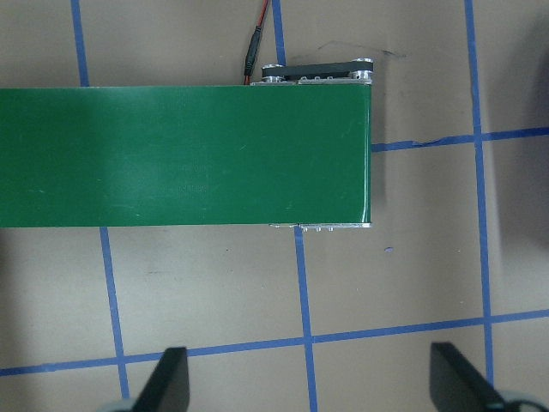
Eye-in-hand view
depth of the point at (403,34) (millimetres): 493
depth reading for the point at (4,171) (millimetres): 432
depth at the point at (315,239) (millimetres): 512
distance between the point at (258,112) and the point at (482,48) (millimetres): 301
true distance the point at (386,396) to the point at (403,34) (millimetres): 473
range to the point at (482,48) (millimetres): 497
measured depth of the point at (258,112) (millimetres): 430
